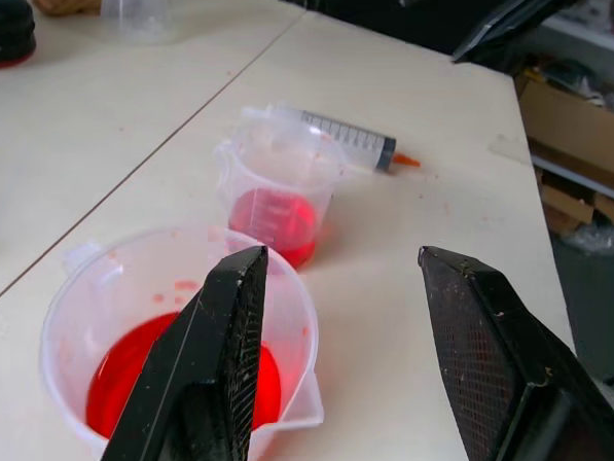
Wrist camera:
Which of point (225, 439) or point (257, 210) is the shorter distance from the camera?
A) point (225, 439) B) point (257, 210)
-> A
Which of point (30, 50) or point (122, 244) is the shorter distance from the camera?
A) point (30, 50) B) point (122, 244)
-> B
Which of point (200, 113) or point (296, 158) is the shorter distance from the camera?
A) point (200, 113) B) point (296, 158)
-> B
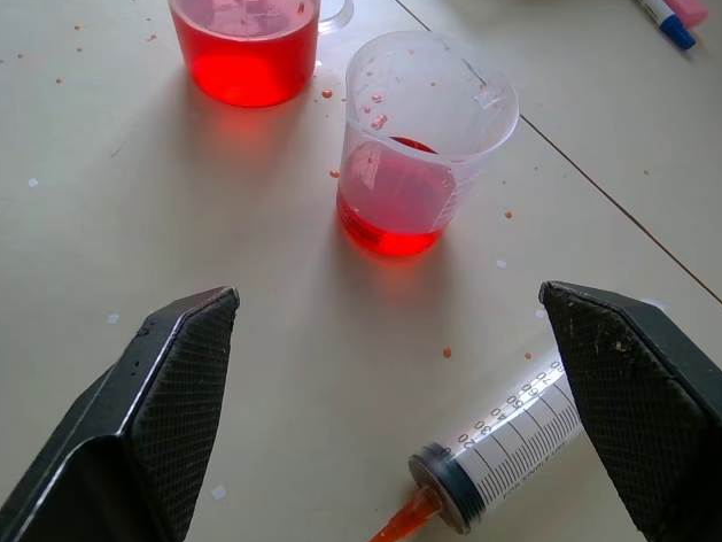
Which of point (581, 161) or point (207, 71) is the shorter distance from the camera?
A) point (207, 71) B) point (581, 161)
-> A
Which of point (676, 46) or point (478, 237) is the shorter distance from the camera?
A) point (676, 46) B) point (478, 237)
-> B
Which of point (641, 169) or point (496, 303) is the shorter distance from the camera?
A) point (641, 169) B) point (496, 303)
-> B
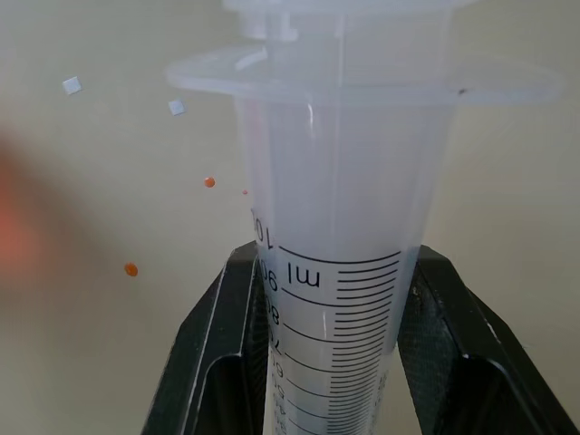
Which of point (141, 277) or point (304, 206) is the shorter distance from the camera?
A) point (141, 277) B) point (304, 206)
-> B
